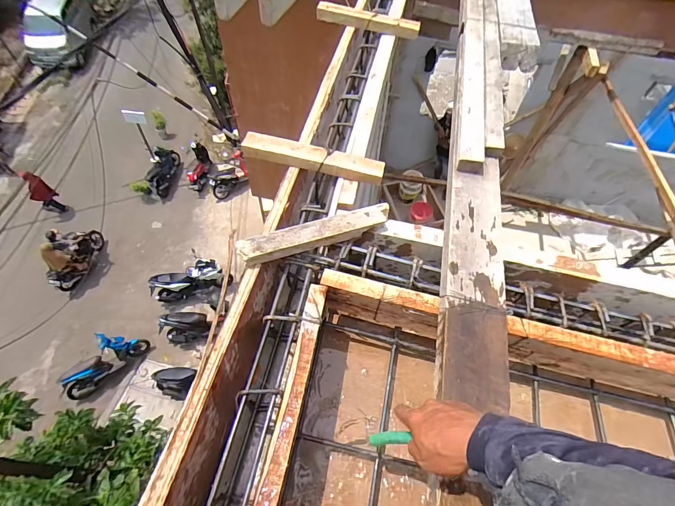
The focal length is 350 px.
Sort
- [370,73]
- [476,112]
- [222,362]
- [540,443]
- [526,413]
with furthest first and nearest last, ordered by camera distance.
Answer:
[370,73], [476,112], [526,413], [222,362], [540,443]

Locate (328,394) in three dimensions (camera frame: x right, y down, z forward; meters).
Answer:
(-0.021, 0.319, 0.791)

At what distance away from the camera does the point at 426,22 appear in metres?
1.909

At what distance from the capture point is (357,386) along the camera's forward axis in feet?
2.611

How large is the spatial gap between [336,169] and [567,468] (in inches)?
30.22

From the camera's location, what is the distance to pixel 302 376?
2.031 ft

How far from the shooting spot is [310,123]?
0.981 m

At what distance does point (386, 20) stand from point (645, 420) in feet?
4.607

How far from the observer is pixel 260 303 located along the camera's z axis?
78.2 centimetres

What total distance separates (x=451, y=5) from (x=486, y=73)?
110.8cm

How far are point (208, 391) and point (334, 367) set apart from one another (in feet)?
1.029

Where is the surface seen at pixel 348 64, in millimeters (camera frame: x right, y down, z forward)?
(38, -677, 1260)

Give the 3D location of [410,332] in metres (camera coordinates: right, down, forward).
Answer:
(0.182, 0.200, 0.878)

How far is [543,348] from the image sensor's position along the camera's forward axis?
707 mm

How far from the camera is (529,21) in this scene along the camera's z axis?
115.4 cm

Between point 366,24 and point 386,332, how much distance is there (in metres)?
1.117

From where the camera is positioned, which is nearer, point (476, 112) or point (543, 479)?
point (543, 479)

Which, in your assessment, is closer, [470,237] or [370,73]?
[470,237]

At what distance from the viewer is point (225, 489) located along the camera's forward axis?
2.177ft

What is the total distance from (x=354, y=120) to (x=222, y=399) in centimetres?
80.1

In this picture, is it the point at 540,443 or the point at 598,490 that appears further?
the point at 540,443

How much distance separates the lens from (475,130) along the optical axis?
2.792 ft

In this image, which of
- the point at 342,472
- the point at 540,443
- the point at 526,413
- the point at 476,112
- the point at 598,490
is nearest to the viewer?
the point at 598,490
